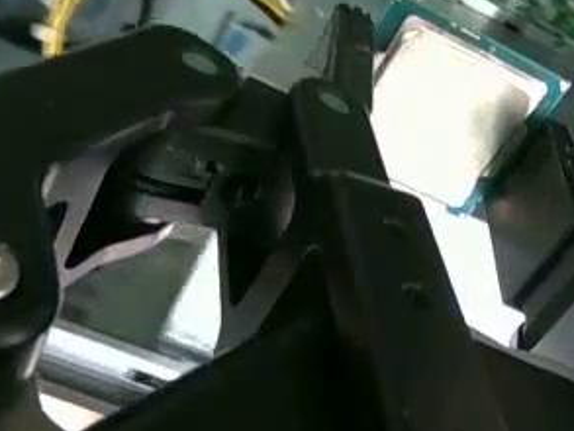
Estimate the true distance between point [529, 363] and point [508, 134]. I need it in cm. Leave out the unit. 6.9
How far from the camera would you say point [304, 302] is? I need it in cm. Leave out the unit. 9.2
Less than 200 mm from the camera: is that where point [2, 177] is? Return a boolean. True
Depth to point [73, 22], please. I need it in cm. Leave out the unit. 34.1
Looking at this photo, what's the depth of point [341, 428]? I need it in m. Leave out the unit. 0.073
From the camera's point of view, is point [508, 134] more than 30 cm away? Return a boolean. False
